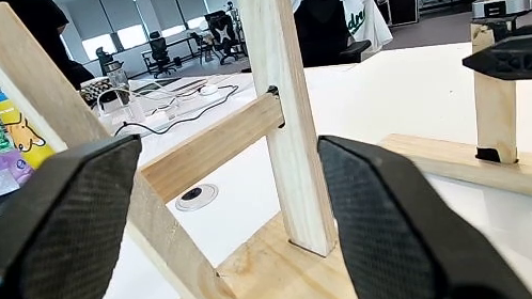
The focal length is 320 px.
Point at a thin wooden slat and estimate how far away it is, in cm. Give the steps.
Location: (198, 157)
Opposite edges: (206, 130), (227, 161)
Span in the image = sqrt((227 - 206)^2 + (161 - 130)^2) = 37 px
True span ≈ 2.3 cm
Depth = focal length * true span / span in the image = 320 * 2.3 / 37 = 19.9 cm
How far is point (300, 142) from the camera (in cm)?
22.5
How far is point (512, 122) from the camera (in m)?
0.261
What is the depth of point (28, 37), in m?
0.128
